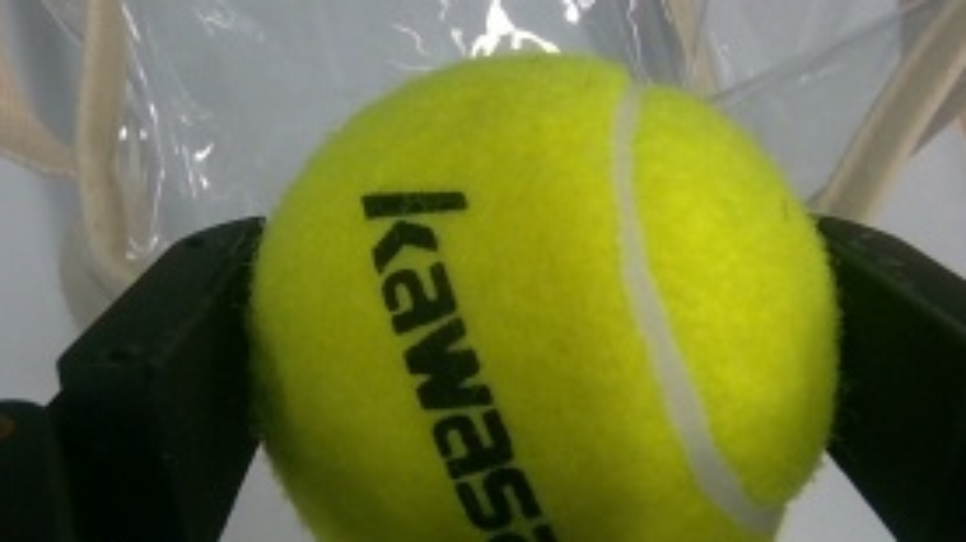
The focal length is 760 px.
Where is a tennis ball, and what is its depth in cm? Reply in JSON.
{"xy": [544, 298], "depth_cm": 6.8}
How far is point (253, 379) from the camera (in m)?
0.09
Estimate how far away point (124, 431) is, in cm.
7.1
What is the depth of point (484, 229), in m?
0.07
